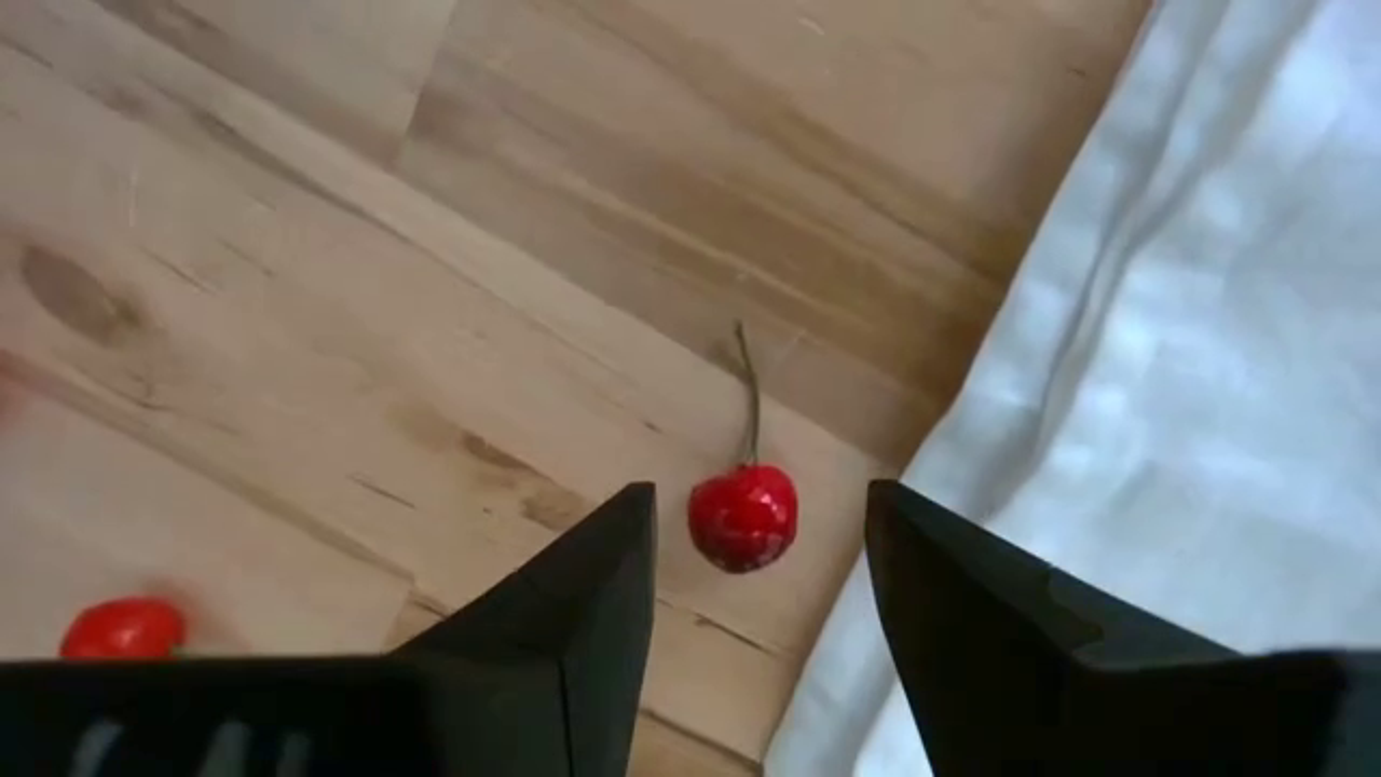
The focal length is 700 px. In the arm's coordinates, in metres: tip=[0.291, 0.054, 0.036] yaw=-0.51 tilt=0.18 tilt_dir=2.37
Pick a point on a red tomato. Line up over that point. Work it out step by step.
Red tomato: pixel (132, 626)
Spot straight below the gripper: (790, 411)
Error right in the image ≈ -0.162 m
Error up in the image ≈ -0.060 m
Image right, in the arm's axes = (cos(yaw), sin(yaw)) = (cos(-0.51), sin(-0.51)) = (0.873, -0.488)
Image up, in the arm's axes = (-sin(yaw), cos(yaw)) = (0.488, 0.873)
Move = error right × image right + error up × image up = -0.162 × (0.873, -0.488) + (-0.060) × (0.488, 0.873) = (-0.171, 0.027) m
Target = tip + move = (0.291, 0.054) + (-0.171, 0.027) = (0.120, 0.081) m
Length of the move = √((-0.171)² + 0.027²) = 0.173 m
Lined up before moving (within 0.02 m)? 0.173 ≥ 0.02, so no
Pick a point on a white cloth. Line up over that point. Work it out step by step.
White cloth: pixel (1153, 443)
Spot straight below the gripper: (790, 411)
Error right in the image ≈ 0.067 m
Error up in the image ≈ 0.002 m
Image right, in the arm's axes = (cos(yaw), sin(yaw)) = (cos(-0.51), sin(-0.51)) = (0.873, -0.488)
Image up, in the arm's axes = (-sin(yaw), cos(yaw)) = (0.488, 0.873)
Move = error right × image right + error up × image up = 0.067 × (0.873, -0.488) + 0.002 × (0.488, 0.873) = (0.059, -0.031) m
Target = tip + move = (0.291, 0.054) + (0.059, -0.031) = (0.350, 0.023) m
Length of the move = √(0.059² + (-0.031)²) = 0.067 m
Lined up before moving (within 0.02 m)? 0.067 ≥ 0.02, so no
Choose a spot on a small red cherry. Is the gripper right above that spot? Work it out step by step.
Small red cherry: pixel (741, 508)
Spot straight below the gripper: (790, 411)
Error right in the image ≈ -0.009 m
Error up in the image ≈ -0.015 m
Image right, in the arm's axes = (cos(yaw), sin(yaw)) = (cos(-0.51), sin(-0.51)) = (0.873, -0.488)
Image up, in the arm's axes = (-sin(yaw), cos(yaw)) = (0.488, 0.873)
Move = error right × image right + error up × image up = -0.009 × (0.873, -0.488) + (-0.015) × (0.488, 0.873) = (-0.015, -0.009) m
Target = tip + move = (0.291, 0.054) + (-0.015, -0.009) = (0.276, 0.045) m
Length of the move = √((-0.015)² + (-0.009)²) = 0.017 m
Lined up (within 0.02 m)? 0.017 < 0.02, so yes
